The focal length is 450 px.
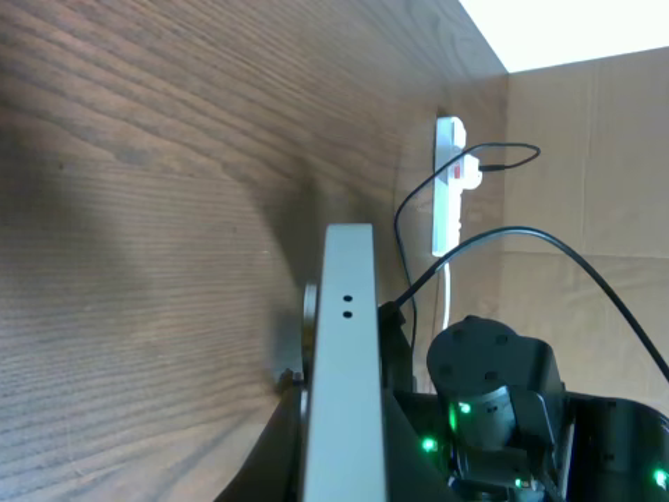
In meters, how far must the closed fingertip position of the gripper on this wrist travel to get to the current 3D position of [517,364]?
0.181

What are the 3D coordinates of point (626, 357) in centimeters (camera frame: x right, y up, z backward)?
(62.0, -22.6, -93.0)

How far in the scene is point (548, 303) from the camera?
3.376ft

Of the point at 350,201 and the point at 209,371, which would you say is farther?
the point at 350,201

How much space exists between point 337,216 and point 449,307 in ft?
1.287

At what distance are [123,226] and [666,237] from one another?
1.003 meters

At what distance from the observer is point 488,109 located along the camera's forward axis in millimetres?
926

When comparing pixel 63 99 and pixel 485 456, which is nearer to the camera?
pixel 63 99

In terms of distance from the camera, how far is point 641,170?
0.906m

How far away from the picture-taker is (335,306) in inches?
3.80

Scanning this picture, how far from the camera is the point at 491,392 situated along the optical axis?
23.8 cm

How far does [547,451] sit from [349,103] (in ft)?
1.197

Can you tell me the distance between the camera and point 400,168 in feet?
1.931

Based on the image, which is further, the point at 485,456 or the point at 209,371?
the point at 209,371

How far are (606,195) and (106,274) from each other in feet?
3.270

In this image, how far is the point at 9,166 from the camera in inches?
8.66

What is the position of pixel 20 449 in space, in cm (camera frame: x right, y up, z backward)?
(-15.7, -9.9, -22.9)

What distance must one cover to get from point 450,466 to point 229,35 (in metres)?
0.334

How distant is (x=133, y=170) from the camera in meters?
0.274

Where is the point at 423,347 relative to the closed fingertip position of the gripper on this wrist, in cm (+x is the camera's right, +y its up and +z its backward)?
(13.2, -11.3, -58.7)

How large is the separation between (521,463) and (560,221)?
86.1 cm

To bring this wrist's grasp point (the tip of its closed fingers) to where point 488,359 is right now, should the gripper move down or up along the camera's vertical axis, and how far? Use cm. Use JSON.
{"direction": "down", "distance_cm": 2.8}

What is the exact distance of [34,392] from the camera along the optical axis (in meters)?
0.234

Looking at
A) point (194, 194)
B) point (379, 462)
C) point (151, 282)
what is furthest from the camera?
point (194, 194)

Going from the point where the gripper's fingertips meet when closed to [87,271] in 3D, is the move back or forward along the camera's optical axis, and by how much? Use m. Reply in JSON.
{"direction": "forward", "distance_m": 0.158}

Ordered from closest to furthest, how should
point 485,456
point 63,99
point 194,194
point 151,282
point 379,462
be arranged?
point 379,462, point 63,99, point 485,456, point 151,282, point 194,194

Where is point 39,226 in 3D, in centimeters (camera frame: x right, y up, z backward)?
(-14.9, 1.2, -23.3)
